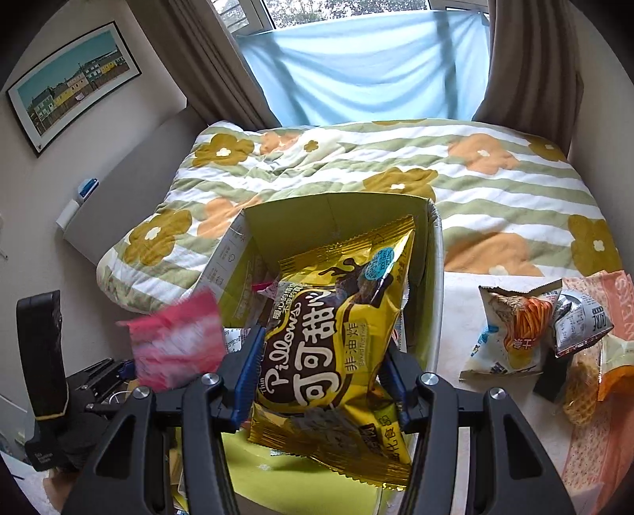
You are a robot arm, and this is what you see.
more distant: the surface at (479, 113) or the surface at (282, 369) - The surface at (479, 113).
the surface at (176, 395) camera distance - 2.6 in.
the surface at (221, 244) depth - 11.6 in.
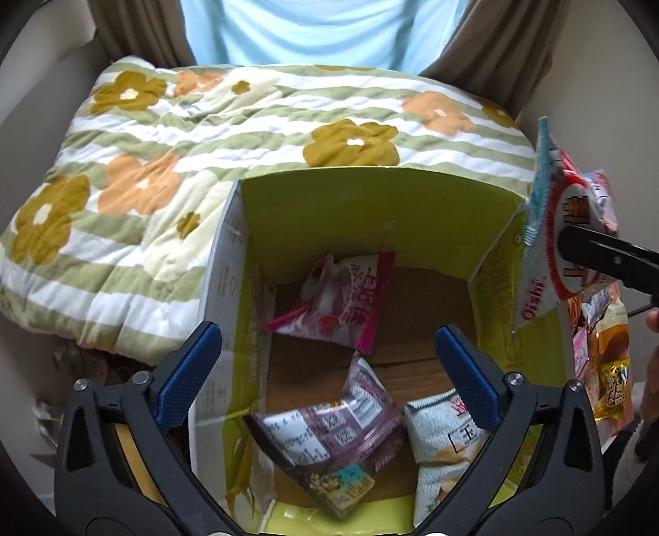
more distant: the surface at (338, 185) or the surface at (280, 426) - The surface at (338, 185).
the surface at (353, 335) camera distance - 8.5 in.
the surface at (366, 391) depth - 6.4 in.
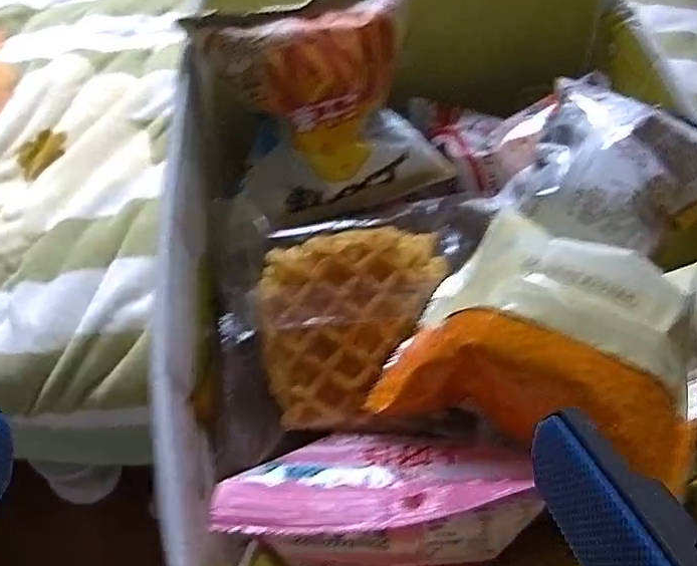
more distant: the surface at (675, 363) or the surface at (112, 61) - The surface at (112, 61).
the surface at (169, 395) camera distance - 7.7 in.
the surface at (175, 150) depth - 9.5 in.
